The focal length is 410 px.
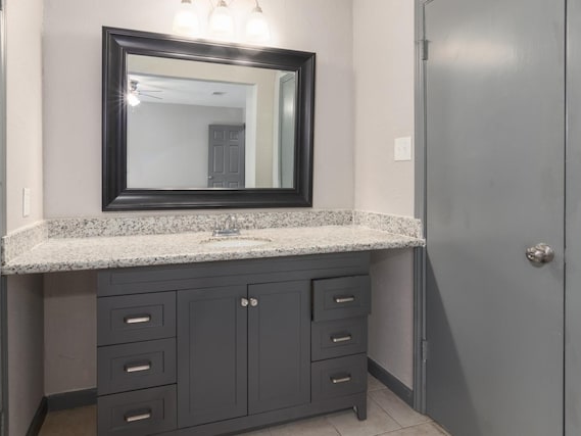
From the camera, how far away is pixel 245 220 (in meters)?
2.27

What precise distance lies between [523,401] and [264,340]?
976mm

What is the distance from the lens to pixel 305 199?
2.40 m

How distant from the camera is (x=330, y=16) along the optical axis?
2.44 m

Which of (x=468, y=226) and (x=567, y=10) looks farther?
(x=468, y=226)

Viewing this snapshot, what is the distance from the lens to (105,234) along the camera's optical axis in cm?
202

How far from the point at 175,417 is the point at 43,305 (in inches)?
34.8

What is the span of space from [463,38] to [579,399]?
53.2 inches

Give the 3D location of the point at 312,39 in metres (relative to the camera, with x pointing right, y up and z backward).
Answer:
(0.13, 1.05, -2.41)

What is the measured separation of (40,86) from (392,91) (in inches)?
65.9

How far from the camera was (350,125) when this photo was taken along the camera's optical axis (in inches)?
98.2

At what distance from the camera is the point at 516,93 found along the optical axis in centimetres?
142

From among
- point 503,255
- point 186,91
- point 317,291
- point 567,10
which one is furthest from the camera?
point 186,91

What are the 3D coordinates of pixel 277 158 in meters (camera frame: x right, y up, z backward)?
(-0.07, 0.33, -2.33)

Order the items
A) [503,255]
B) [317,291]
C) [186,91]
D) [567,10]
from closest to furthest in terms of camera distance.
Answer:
[567,10]
[503,255]
[317,291]
[186,91]

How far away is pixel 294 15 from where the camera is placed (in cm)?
237

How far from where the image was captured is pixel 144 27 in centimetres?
207

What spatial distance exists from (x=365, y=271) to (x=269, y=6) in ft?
5.12

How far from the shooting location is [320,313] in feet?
5.85

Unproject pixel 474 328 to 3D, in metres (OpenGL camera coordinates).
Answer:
(0.74, -0.44, -1.64)

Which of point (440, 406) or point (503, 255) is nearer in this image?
point (503, 255)

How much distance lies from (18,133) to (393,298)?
1832mm

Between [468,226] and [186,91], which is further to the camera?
[186,91]
